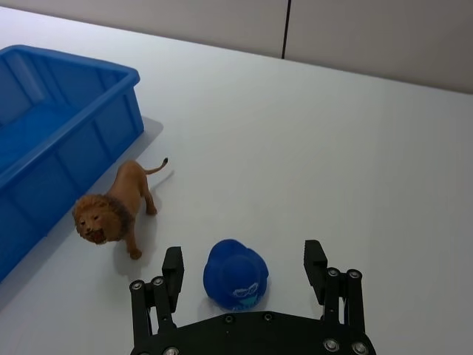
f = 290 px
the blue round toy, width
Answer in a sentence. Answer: The span of the blue round toy from edge to edge is 4.6 centimetres.
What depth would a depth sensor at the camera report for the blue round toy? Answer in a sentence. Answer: From the viewpoint of this photo, the blue round toy is 19.0 centimetres away.
